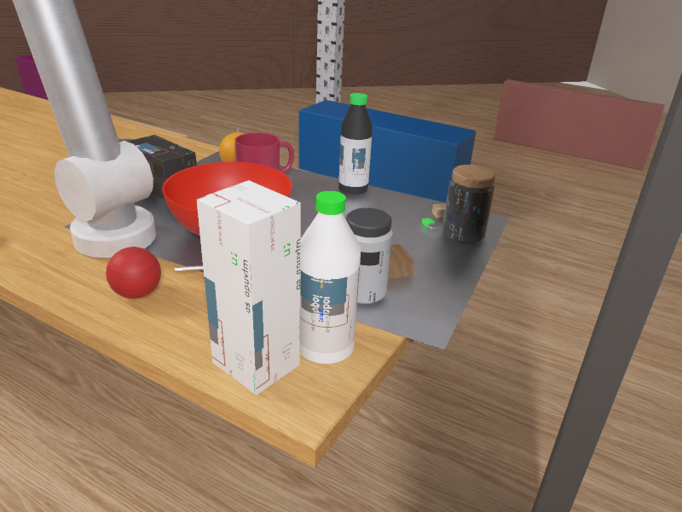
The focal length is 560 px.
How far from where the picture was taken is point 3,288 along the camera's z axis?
0.742 metres

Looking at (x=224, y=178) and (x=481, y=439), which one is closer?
(x=224, y=178)

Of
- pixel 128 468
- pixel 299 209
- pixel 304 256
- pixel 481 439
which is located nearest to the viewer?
pixel 299 209

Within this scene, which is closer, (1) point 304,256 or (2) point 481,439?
(1) point 304,256

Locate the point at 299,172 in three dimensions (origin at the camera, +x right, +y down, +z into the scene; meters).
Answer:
(-0.083, -0.166, 1.118)

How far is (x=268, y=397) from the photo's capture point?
0.587 meters

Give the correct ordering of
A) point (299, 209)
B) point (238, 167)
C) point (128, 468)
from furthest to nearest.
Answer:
point (128, 468), point (238, 167), point (299, 209)

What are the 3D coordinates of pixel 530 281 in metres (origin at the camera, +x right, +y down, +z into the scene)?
(0.687, 0.091, 2.025)

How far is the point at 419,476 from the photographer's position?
128.1cm

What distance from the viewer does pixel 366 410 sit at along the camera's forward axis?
1448 millimetres

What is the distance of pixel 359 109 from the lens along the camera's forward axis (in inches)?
38.29

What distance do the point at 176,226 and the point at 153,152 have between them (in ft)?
0.532

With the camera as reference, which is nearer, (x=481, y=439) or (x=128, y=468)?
(x=128, y=468)

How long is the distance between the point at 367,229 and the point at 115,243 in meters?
0.373

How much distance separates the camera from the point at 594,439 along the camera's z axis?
0.355 meters

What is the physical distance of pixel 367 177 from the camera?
1039 mm

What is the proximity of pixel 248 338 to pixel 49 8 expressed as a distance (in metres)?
0.493

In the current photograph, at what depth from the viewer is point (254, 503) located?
47.42 inches

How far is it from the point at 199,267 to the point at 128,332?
14.1cm

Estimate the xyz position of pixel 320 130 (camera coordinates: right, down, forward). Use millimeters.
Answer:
(-90, -541, 2405)

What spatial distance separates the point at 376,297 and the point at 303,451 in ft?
0.805

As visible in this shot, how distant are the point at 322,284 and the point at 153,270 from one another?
25.1 centimetres

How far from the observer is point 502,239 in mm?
2293
